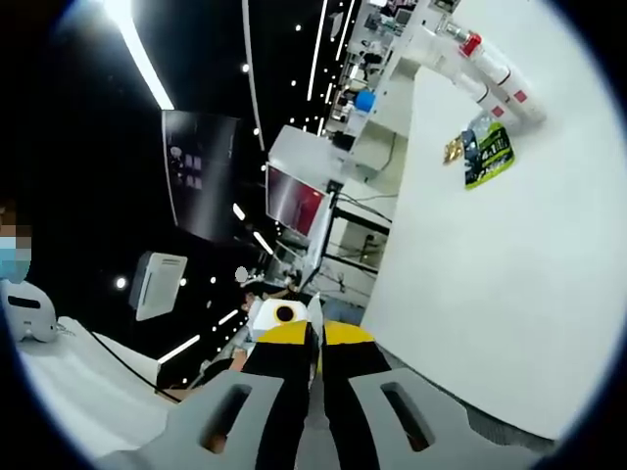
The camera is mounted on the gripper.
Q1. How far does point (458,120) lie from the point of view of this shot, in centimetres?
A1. Approx. 33.0 centimetres

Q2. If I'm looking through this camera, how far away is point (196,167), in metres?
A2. Approx. 0.650 metres

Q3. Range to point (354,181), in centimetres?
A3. Approx. 209.3 centimetres

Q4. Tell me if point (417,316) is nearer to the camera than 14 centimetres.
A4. No

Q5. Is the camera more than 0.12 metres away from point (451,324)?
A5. Yes

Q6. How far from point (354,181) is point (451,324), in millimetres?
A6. Approx. 2003 millimetres

